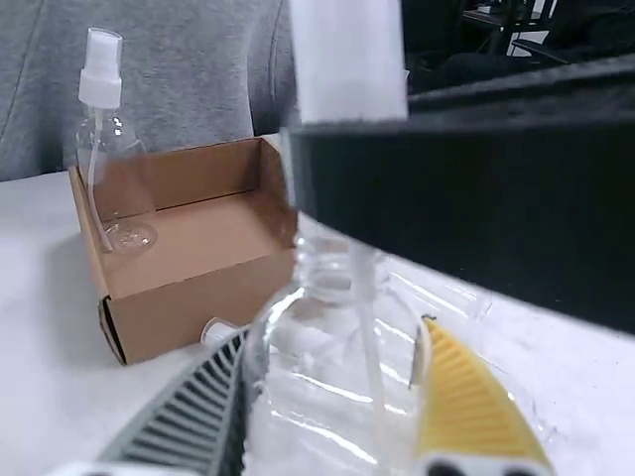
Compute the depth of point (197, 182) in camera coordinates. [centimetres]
Estimated at 43 centimetres.

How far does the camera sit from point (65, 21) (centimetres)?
39 centimetres.

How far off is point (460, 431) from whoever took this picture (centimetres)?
It's roughly 8 centimetres from the lens.

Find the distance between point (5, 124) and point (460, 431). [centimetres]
Around 50 centimetres, point to point.

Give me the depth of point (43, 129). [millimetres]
I'd estimate 447 millimetres.

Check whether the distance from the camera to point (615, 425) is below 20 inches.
Yep

